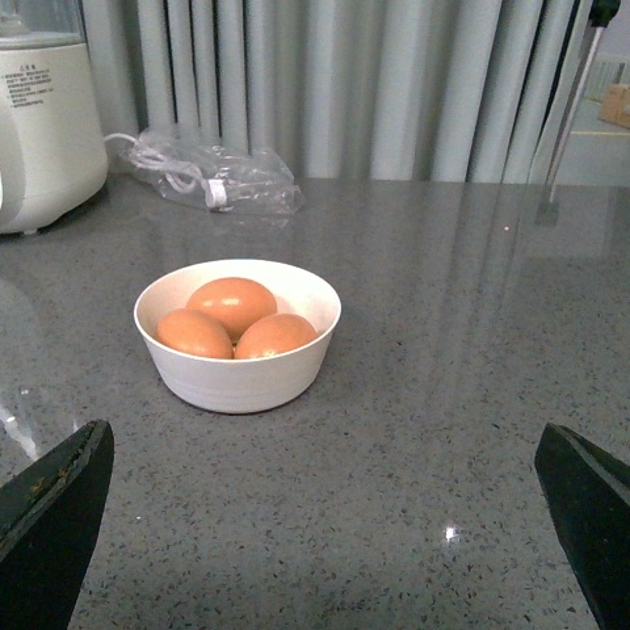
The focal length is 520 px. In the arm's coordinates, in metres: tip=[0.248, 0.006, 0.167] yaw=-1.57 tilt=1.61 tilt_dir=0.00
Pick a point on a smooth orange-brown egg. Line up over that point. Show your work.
Smooth orange-brown egg: pixel (277, 334)
Where the gripper would land: below the image
Error right in the image: about -0.008 m
Error up in the image: about 0.169 m
Image right, in the arm's axes = (cos(yaw), sin(yaw)) = (cos(-1.57), sin(-1.57)) = (0.001, -1.000)
Image up, in the arm's axes = (-sin(yaw), cos(yaw)) = (1.000, 0.001)
Move = error right * image right + error up * image up = -0.008 * (0.001, -1.000) + 0.169 * (1.000, 0.001) = (0.169, 0.008) m
Goal = tip + move = (0.248, 0.006) + (0.169, 0.008) = (0.417, 0.014) m
Length of the move = sqrt(0.169^2 + 0.008^2) = 0.169 m
Already lined up (within 0.02 m)? 0.169 >= 0.02, so no
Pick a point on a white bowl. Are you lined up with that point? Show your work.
White bowl: pixel (225, 386)
Where the gripper would land: below the image
Error right in the image: about -0.035 m
Error up in the image: about 0.146 m
Image right, in the arm's axes = (cos(yaw), sin(yaw)) = (cos(-1.57), sin(-1.57)) = (0.001, -1.000)
Image up, in the arm's axes = (-sin(yaw), cos(yaw)) = (1.000, 0.001)
Move = error right * image right + error up * image up = -0.035 * (0.001, -1.000) + 0.146 * (1.000, 0.001) = (0.146, 0.035) m
Goal = tip + move = (0.248, 0.006) + (0.146, 0.035) = (0.394, 0.041) m
Length of the move = sqrt(0.146^2 + 0.035^2) = 0.150 m
Lined up (within 0.02 m)? 0.150 >= 0.02, so no
